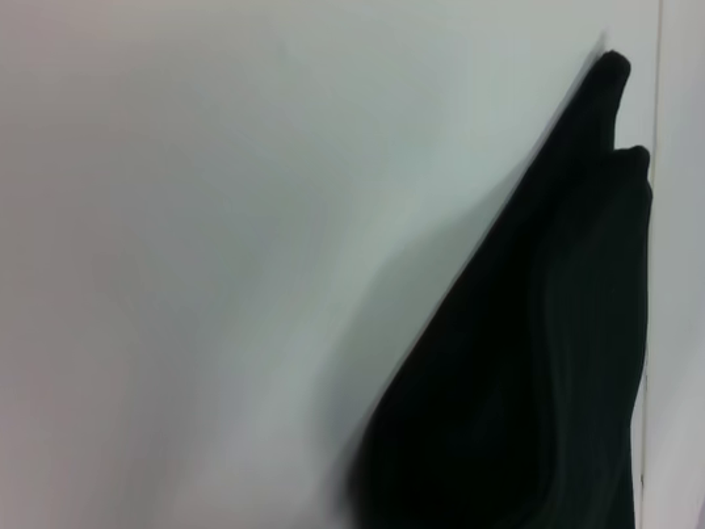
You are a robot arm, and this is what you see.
the black shirt at column 533, row 403 distance from lens ... 8 inches
the black shirt at column 533, row 403 to the spot at column 357, row 188 straight line ... 3 inches
nearer item, the spot at column 198, row 387 vs the spot at column 357, row 188 ... the spot at column 198, row 387
farther target (the spot at column 538, row 467, the spot at column 0, row 9) ... the spot at column 538, row 467
d(the spot at column 93, row 521, the spot at column 538, row 467) ... 4 inches
depth reading for the spot at column 93, row 521 ... 5 inches
distance camera to the spot at column 129, row 36 ... 4 inches
measured depth of the spot at column 697, row 338 ... 27 inches
